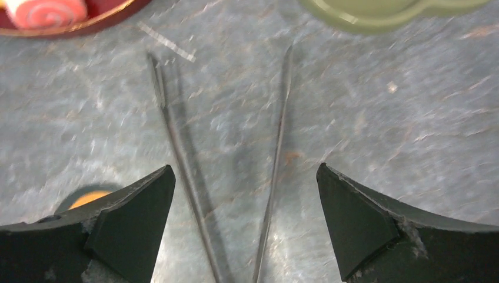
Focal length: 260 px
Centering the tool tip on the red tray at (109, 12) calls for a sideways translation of 124mm to the left.
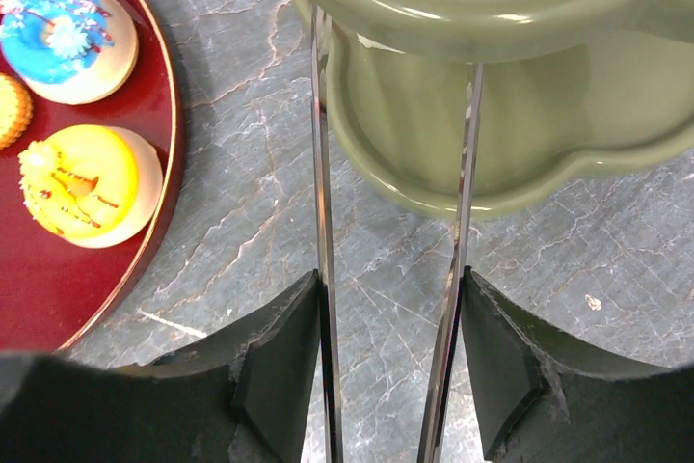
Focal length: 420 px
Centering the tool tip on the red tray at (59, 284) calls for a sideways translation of 196mm to the left.
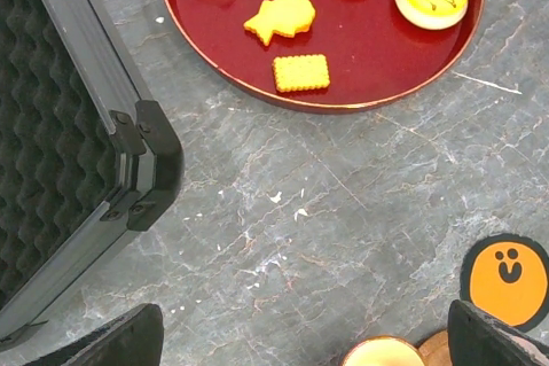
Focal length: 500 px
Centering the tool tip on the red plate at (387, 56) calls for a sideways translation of 77mm to the right.
